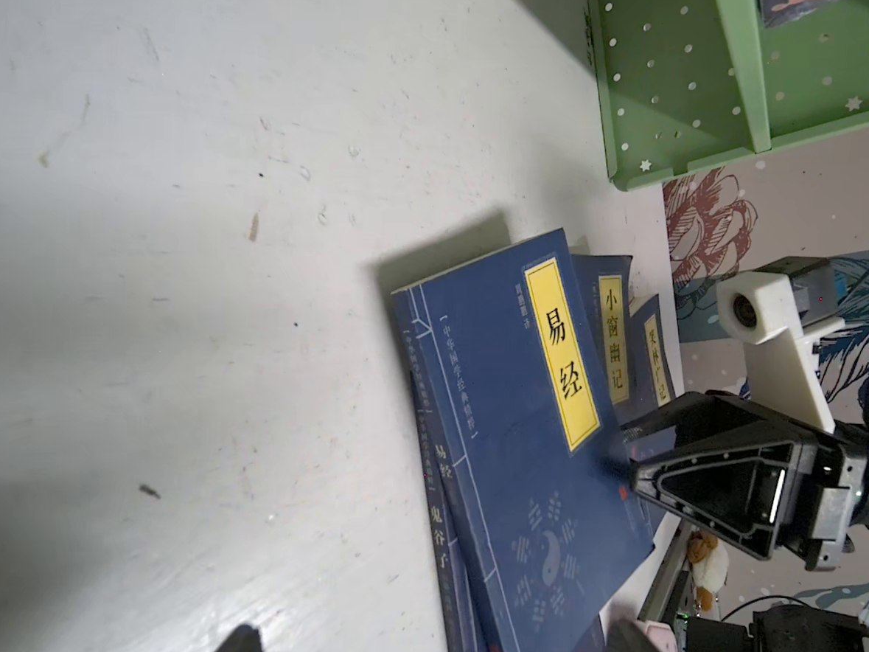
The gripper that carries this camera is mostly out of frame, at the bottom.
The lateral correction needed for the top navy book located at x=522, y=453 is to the right.
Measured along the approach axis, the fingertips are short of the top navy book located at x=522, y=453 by 12.4 cm.
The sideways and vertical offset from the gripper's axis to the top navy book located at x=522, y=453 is 4.5 cm right and 5.1 cm down.
